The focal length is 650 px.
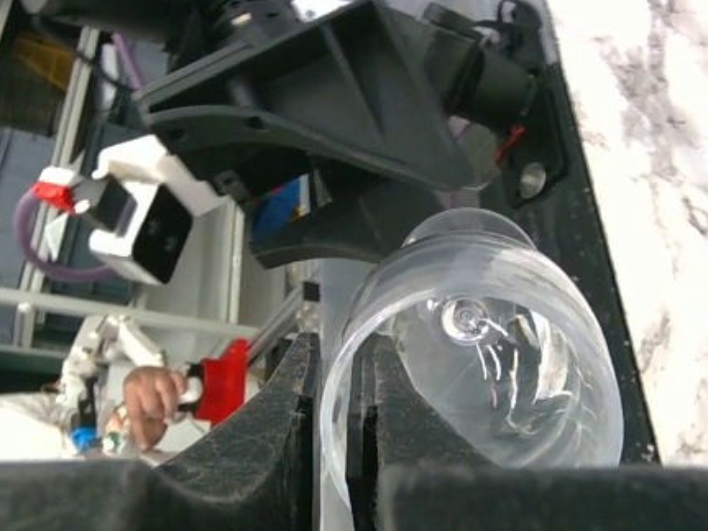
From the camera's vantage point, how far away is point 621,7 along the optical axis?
48.2 centimetres

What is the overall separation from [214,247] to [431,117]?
2.023 m

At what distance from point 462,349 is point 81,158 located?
2.095m

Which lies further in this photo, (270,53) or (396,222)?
(396,222)

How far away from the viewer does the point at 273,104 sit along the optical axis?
9.68 inches

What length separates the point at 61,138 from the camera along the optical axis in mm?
2070

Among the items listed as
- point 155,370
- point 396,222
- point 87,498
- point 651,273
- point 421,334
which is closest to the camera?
point 87,498

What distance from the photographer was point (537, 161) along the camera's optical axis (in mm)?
533

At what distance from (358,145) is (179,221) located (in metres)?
0.123

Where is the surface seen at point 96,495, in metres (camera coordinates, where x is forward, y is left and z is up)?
(0.033, 0.013, -0.012)

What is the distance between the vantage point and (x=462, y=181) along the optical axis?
0.222m

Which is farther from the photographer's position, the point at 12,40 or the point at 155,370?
the point at 12,40

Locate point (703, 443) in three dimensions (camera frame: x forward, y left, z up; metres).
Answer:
(0.357, -0.198, -0.100)

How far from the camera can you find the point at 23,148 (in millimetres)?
1980

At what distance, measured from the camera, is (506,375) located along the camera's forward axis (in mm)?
171

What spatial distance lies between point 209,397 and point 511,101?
753 mm

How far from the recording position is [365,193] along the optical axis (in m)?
0.337

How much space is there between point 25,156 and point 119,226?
1.911 meters

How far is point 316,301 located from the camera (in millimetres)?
919

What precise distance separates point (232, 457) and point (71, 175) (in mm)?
263

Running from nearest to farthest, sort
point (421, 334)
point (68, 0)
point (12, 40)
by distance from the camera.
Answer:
point (421, 334)
point (68, 0)
point (12, 40)

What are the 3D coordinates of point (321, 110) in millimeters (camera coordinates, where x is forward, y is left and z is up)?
(241, 12, 57)
